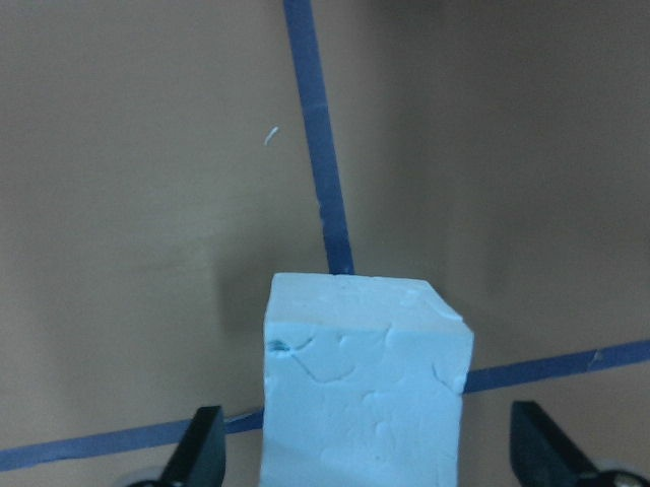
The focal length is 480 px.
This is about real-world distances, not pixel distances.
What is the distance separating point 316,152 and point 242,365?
0.095 meters

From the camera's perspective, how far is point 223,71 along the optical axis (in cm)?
17.5

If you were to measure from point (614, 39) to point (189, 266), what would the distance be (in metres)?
0.186

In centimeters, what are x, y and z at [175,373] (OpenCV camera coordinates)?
(-6.7, 5.6, 20.2)

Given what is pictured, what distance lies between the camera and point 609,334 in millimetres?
205

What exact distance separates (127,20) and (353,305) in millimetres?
130

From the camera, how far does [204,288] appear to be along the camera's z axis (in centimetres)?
19.4

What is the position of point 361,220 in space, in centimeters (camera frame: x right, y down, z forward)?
(1.1, -0.9, 19.0)

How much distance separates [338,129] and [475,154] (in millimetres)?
55

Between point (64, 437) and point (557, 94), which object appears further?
point (64, 437)

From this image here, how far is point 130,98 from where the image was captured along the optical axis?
0.176 meters

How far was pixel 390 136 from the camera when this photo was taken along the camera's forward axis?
7.20 inches

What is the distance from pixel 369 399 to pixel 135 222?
0.112m

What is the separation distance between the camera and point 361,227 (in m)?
0.191

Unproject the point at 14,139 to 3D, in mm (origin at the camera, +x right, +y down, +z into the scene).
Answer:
(-120, -39, 178)

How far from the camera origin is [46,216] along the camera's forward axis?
0.606 ft

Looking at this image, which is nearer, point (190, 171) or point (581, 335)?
point (190, 171)

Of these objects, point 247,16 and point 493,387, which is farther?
point 493,387

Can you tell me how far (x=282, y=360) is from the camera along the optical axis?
14.5 cm

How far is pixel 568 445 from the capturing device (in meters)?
0.112

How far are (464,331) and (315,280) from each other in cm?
5.9
